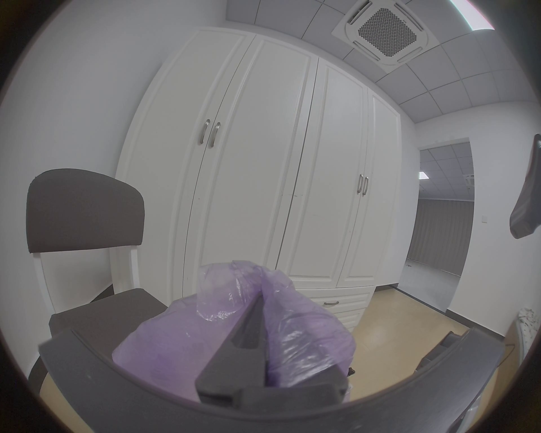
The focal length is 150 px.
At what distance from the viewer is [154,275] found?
1.701ft

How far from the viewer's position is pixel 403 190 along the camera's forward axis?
159.2 cm

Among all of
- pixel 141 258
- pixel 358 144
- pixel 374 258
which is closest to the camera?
pixel 141 258

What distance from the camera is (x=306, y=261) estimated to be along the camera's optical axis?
0.681m

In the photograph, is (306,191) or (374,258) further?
(374,258)

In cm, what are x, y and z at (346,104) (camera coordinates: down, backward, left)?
(-63.8, -64.3, -43.4)

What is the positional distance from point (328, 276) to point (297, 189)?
0.500 m

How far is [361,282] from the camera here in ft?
2.634

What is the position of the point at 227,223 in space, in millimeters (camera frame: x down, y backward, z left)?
(26, -574, 172)

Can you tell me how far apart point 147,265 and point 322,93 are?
3.915ft

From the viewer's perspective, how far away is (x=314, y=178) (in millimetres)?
642

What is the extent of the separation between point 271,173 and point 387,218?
81.9 centimetres

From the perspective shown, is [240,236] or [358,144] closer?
[240,236]

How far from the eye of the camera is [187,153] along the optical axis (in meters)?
0.505

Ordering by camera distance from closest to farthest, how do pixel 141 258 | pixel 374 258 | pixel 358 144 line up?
pixel 141 258 → pixel 358 144 → pixel 374 258

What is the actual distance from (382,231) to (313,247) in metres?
0.542

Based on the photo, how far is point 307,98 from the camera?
59.0 centimetres

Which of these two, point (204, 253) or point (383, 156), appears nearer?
point (204, 253)

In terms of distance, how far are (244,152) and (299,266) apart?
0.570 meters

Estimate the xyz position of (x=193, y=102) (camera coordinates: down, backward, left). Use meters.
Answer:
(-0.486, -0.479, 0.326)

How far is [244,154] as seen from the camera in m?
0.558

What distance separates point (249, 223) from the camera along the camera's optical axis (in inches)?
23.44

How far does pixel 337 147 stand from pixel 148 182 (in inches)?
34.41
